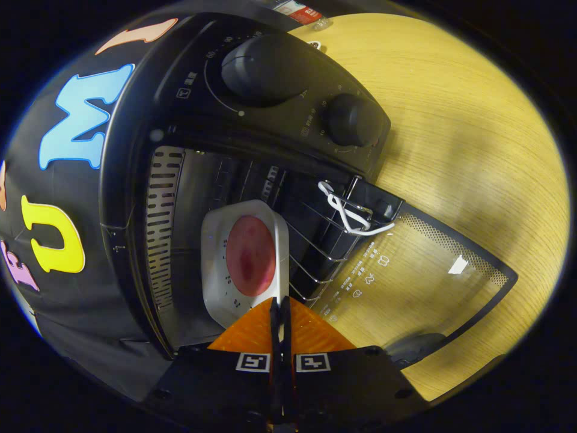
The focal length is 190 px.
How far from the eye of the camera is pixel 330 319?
182 mm

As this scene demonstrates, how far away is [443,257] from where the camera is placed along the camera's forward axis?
0.11m

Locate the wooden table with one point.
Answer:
[466, 120]

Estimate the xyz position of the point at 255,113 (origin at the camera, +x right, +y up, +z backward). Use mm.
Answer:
(-14, 51, -72)

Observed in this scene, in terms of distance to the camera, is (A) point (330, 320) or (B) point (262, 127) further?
(A) point (330, 320)

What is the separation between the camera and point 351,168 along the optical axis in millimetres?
125

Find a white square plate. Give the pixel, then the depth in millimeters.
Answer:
(216, 288), 201 millimeters

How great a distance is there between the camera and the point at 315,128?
92mm

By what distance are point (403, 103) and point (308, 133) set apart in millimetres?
138

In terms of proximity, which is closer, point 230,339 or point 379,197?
point 230,339

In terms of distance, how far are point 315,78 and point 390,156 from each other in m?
0.11

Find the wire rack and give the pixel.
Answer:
(316,240)

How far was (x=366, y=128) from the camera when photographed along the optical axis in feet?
0.31

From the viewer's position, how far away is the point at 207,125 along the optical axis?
6.5 cm

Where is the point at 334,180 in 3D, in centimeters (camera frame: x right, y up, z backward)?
(3.1, 2.8, -12.7)

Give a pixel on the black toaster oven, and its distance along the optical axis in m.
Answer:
[160, 120], 0.054 m

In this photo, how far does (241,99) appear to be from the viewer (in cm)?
6.4

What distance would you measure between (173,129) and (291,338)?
126mm

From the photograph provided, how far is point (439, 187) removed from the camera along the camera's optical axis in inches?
4.57

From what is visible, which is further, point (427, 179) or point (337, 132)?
point (427, 179)

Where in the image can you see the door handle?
[415,349]

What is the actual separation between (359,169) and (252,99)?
96mm
